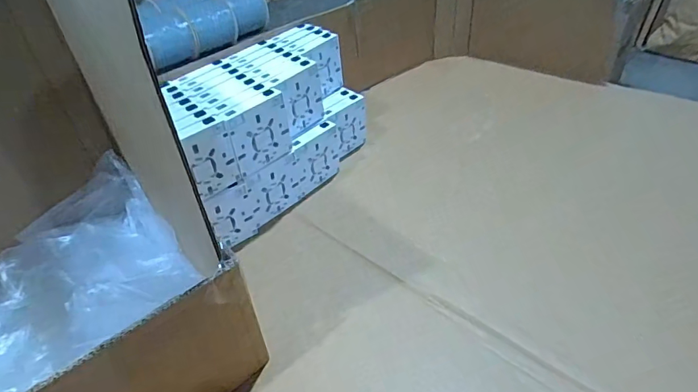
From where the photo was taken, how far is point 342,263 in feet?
1.836

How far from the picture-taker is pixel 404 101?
33.60 inches

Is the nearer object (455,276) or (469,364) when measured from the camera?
(469,364)

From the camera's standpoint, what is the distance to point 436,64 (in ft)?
3.060

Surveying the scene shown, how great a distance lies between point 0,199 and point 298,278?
0.338m

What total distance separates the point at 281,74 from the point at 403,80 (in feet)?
1.307

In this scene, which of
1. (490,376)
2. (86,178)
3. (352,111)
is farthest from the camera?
(352,111)

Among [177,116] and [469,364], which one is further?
[177,116]

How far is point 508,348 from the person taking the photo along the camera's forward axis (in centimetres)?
45.6

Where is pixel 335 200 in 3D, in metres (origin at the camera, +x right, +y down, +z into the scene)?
(-0.020, 0.006, 0.655)

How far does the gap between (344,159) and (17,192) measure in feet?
1.417

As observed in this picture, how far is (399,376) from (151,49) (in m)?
2.585

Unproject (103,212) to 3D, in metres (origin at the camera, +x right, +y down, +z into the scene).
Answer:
(-0.319, 0.021, 0.579)

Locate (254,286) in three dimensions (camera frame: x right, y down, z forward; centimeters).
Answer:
(-11.3, 10.8, 53.2)

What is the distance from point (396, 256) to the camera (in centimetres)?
56.3

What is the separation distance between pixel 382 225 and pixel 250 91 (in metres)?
0.247

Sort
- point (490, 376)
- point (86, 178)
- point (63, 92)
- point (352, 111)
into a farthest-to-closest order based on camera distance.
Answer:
point (352, 111) → point (86, 178) → point (63, 92) → point (490, 376)

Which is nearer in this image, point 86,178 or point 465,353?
point 465,353

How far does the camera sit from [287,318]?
0.494 meters

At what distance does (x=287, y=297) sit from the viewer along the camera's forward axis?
1.700 ft

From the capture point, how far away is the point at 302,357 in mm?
456

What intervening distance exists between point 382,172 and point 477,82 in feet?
1.117

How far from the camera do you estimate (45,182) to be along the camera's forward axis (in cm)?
50.6
